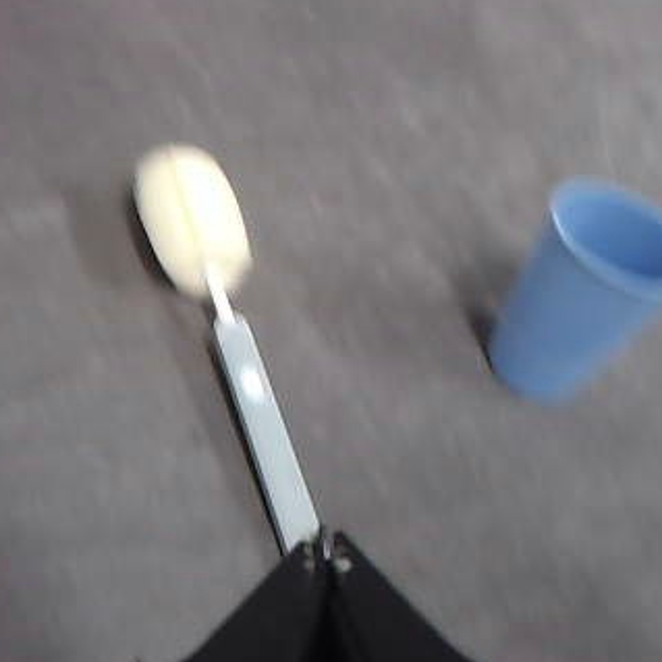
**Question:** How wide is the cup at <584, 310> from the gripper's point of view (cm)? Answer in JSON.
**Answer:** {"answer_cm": 6.7}

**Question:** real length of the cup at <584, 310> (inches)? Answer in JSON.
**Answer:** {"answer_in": 4.9}

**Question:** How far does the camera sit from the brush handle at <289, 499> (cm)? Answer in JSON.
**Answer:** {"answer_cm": 42.6}

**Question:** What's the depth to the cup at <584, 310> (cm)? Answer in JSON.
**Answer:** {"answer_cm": 47.5}

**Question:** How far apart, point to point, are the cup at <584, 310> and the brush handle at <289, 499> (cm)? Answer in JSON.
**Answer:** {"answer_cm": 17.8}

